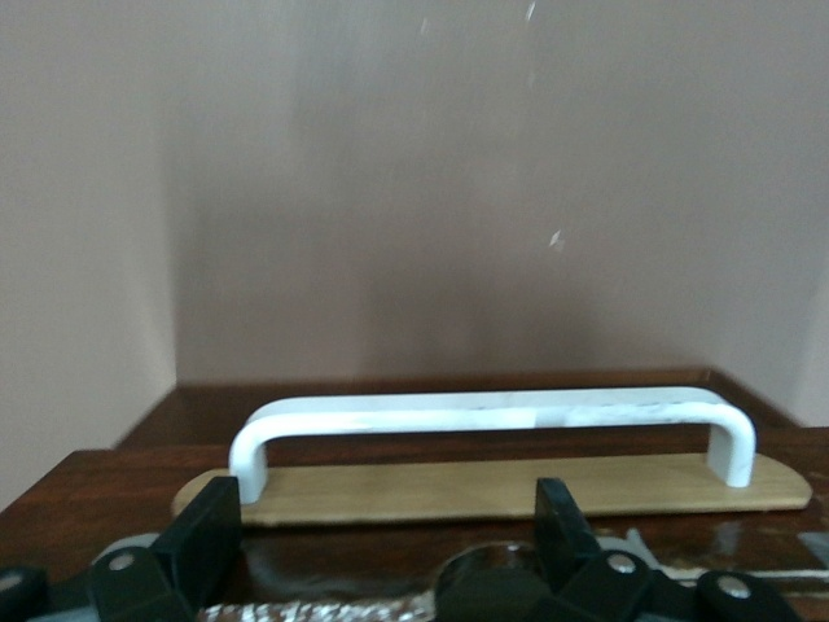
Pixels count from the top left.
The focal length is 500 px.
Q1. left or right of the gripper, the white handle at pixel [492, 415]? Format: JSON
A1. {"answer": "right"}

